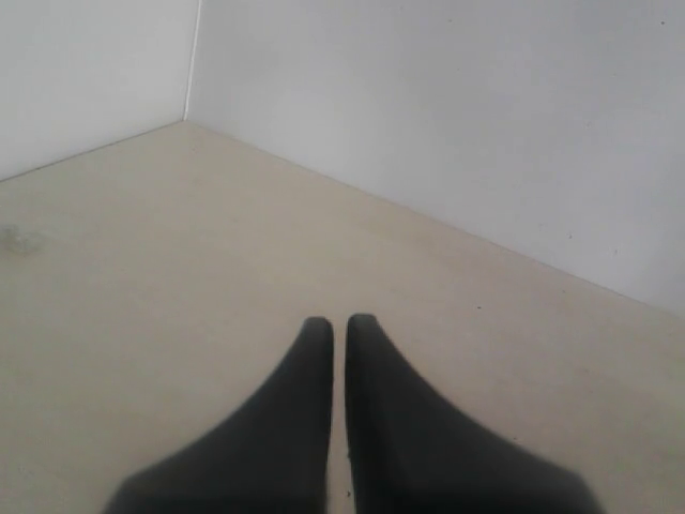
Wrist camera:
Question: what is distance between the surface at 428,209 and the surface at 634,36
Round it.
Answer: 29 centimeters

Question: How far off is the surface at 428,209 from whoever took this picture? Round it.
Answer: 68 centimeters

Question: Now determine: the surface at 185,88 or the surface at 516,126, which is farther from the camera?
Answer: the surface at 185,88

Question: The surface at 185,88 to the surface at 59,440, how far? Round it.
Answer: 54 centimeters

Question: quick q: the surface at 59,440 farther from cam than the surface at 262,205?
Answer: no

Question: How far does the camera sit from the surface at 541,457? Round it.
Answer: 37 centimeters

